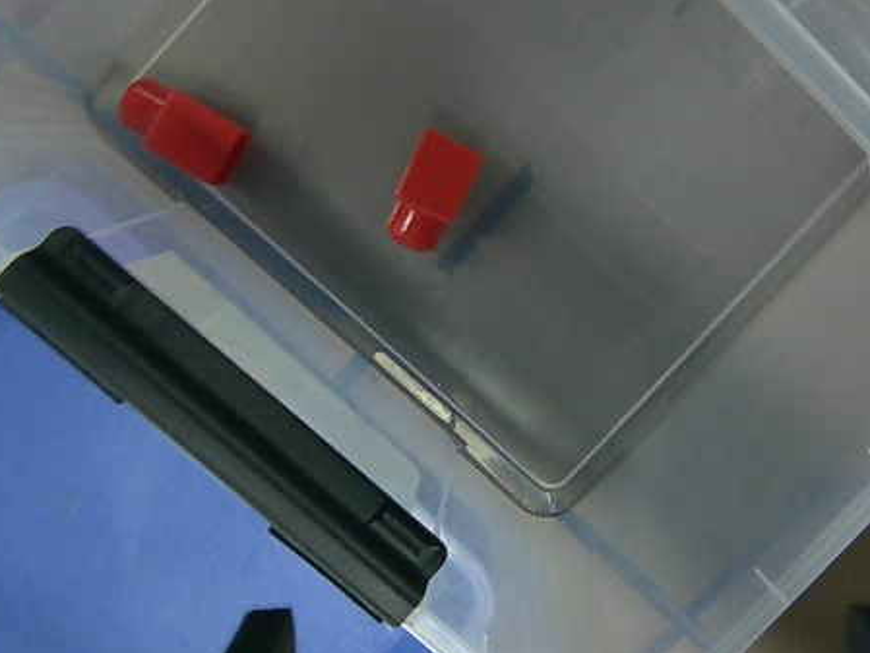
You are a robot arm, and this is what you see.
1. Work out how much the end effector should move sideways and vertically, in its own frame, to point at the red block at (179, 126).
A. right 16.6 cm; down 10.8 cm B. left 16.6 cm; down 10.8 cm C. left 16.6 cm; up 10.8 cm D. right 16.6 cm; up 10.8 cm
C.
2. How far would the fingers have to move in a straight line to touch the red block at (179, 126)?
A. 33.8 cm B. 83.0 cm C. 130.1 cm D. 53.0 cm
A.
